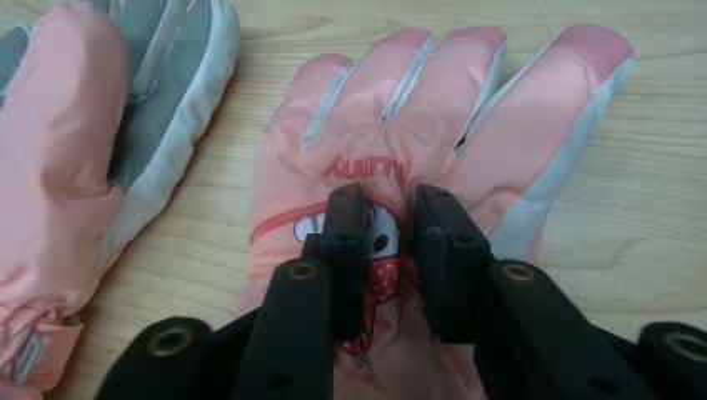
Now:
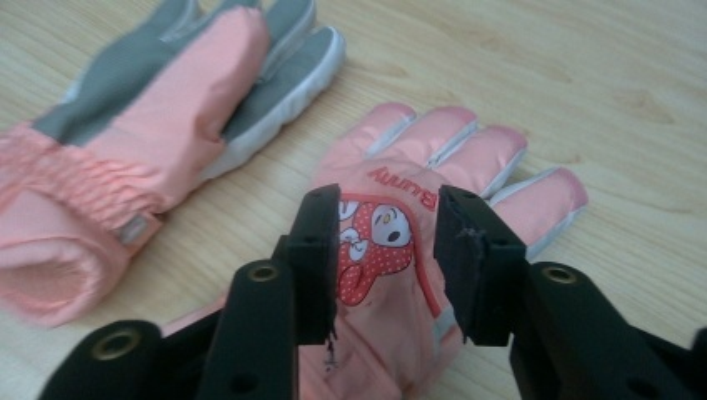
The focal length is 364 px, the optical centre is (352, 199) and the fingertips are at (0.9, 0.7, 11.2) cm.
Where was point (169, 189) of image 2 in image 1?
[58, 282]
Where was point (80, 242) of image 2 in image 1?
out of view
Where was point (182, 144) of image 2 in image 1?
[41, 218]
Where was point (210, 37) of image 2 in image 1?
[31, 59]
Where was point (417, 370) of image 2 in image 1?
out of view
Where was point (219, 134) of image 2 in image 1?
[103, 182]
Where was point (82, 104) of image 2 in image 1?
out of view
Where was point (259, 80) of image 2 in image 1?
[142, 96]
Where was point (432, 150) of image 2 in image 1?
[383, 101]
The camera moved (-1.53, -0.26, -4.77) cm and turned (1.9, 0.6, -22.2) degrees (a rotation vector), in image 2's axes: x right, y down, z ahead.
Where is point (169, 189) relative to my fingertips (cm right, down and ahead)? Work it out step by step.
Same point in image 1: (58, 282)
Lens distortion: small
Corrected for the turn = (58, 282) rotated by (-1.9, -0.6, 22.2) degrees = (39, 175)
Parallax in x = 39 - 169 = -130 px
Pixels from centre = 39 - 352 = -313 px
Depth = (focal length · move right - pixels from centre · move ahead) / parallax = (364 · (-1.53) - (-313) · (-4.77)) / (-130) = (-556.92 - 1493.01) / (-130) = -2049.93 / (-130) = 15.8 cm
Right of the camera = (x - centre x) · depth / focal length = (169 - 352) · 15.8 / 364 = -7.9 cm
Down from the camera = (y - centre y) · depth / focal length = (189 - 199) · 15.8 / 364 = -0.4 cm
From the fingertips = (right, down, depth) - fingertips = (-7.9, -0.4, 15.8) - (0.9, 0.7, 11.2) = (-8.8, -1.1, 4.6) cm
Would closing now pinch that exact spot? no
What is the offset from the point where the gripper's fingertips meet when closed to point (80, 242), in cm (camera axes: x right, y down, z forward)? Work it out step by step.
Same point in image 1: out of view, so can't triangulate
Depth by eye ≈ 13.5 cm
Right of the camera = (x - centre x) · depth / focal length = (80 - 352) · 13.5 / 364 = -10.1 cm
Down from the camera = (y - centre y) · depth / focal length = (242 - 199) · 13.5 / 364 = 1.6 cm
From the fingertips = (right, down, depth) - fingertips = (-10.1, 1.6, 13.5) - (0.9, 0.7, 11.2) = (-11.0, 0.9, 2.3) cm
Would closing now pinch that exact spot? no
